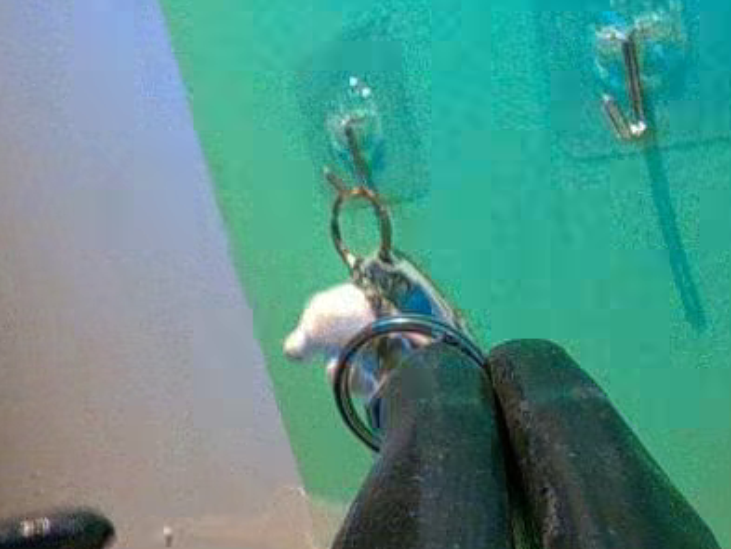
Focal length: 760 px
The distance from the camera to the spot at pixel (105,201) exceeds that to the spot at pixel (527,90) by 20 cm.
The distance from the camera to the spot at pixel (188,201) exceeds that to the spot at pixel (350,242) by 8 cm.
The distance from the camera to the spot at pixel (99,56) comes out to 35 cm.
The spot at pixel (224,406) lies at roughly 38 cm from the camera.
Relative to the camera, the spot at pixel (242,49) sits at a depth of 27 cm.
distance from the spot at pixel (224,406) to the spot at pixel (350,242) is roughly 16 cm
